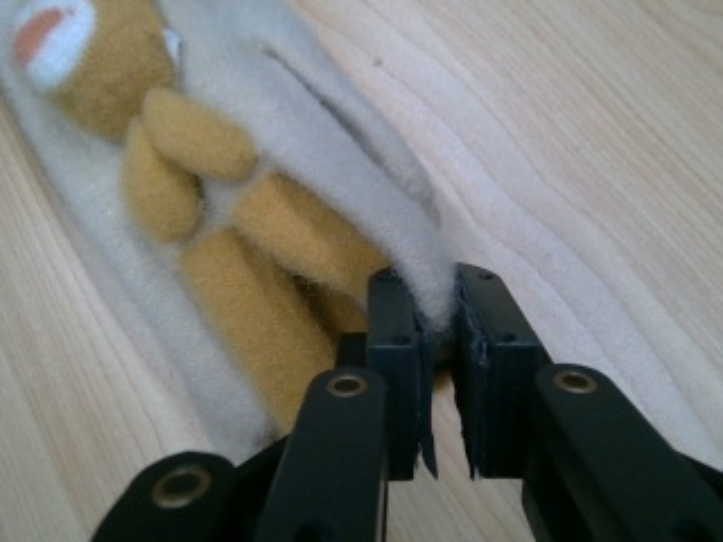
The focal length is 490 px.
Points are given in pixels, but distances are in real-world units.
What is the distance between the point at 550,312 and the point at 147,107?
4.73 inches

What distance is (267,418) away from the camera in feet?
0.33

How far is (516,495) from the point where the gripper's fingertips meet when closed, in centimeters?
6.6

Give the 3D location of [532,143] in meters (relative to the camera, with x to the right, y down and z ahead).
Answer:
(0.057, -0.043, 0.162)

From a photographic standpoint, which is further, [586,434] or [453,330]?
[453,330]

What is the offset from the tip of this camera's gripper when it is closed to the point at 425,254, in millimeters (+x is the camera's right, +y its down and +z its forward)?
(-2, -10, -14)

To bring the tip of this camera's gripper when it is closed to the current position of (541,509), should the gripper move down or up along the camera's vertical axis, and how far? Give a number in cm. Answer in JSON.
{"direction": "down", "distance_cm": 2.8}

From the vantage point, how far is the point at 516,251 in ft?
0.50

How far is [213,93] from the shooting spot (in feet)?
0.35

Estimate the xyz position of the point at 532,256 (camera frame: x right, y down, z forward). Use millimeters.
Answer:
(54, -5, 151)

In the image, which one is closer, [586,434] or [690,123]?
[586,434]

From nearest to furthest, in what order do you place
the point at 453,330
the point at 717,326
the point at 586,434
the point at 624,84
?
1. the point at 586,434
2. the point at 453,330
3. the point at 717,326
4. the point at 624,84

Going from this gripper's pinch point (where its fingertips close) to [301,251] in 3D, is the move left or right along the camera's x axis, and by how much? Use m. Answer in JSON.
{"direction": "left", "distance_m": 0.027}

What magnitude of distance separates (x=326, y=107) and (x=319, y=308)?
0.05 metres

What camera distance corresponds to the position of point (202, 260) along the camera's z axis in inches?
4.17

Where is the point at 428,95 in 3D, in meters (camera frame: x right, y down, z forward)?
(0.023, -0.060, 0.168)

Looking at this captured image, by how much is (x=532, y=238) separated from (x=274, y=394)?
0.314 feet

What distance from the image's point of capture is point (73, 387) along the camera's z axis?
147mm

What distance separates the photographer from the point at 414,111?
0.17 m

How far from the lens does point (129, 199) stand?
0.11 meters

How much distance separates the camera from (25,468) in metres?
0.14

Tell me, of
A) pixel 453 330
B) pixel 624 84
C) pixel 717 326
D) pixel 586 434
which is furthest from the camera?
pixel 624 84

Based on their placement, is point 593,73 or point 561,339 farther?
point 593,73

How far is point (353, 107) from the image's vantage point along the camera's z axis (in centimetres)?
11.2

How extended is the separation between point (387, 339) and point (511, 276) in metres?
0.09

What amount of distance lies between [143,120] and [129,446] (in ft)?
0.30

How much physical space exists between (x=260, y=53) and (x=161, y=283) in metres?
0.06
